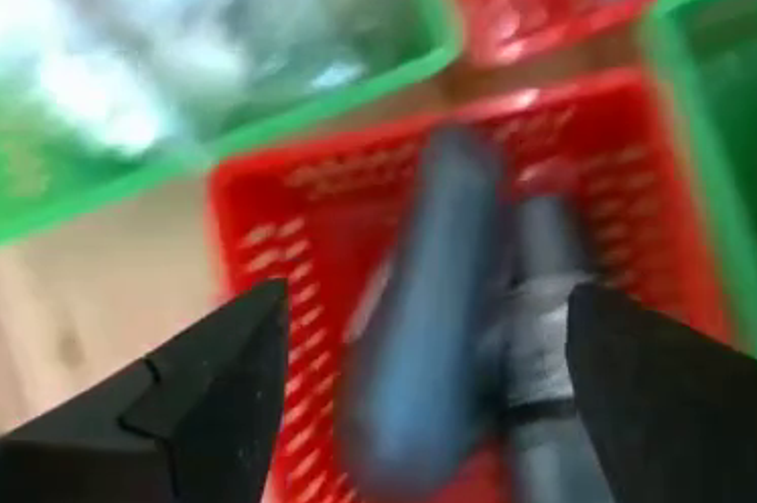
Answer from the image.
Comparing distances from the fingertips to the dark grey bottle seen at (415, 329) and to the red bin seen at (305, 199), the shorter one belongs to the dark grey bottle.
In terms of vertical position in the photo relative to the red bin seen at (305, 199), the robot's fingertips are further down.
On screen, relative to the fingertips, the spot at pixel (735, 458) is lower.
